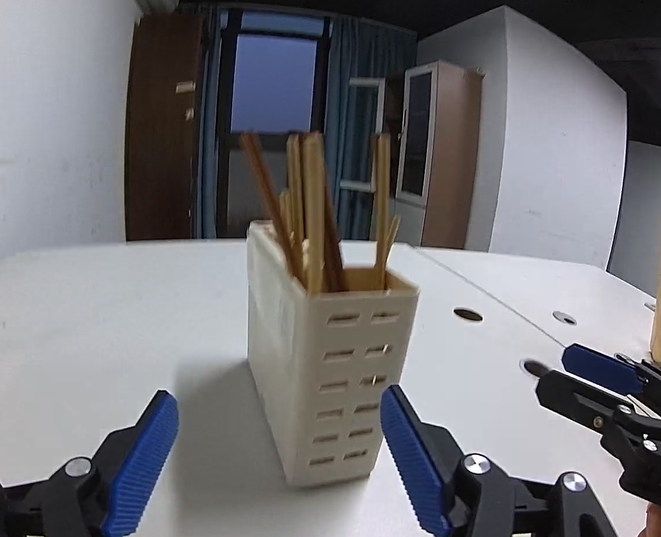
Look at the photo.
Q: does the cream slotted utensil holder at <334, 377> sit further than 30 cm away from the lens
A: nope
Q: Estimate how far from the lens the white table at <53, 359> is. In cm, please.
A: 32.9
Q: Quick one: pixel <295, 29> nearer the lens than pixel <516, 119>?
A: nope
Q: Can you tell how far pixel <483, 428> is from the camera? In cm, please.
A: 32.5
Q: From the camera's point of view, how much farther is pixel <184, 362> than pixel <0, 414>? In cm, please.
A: 15.9
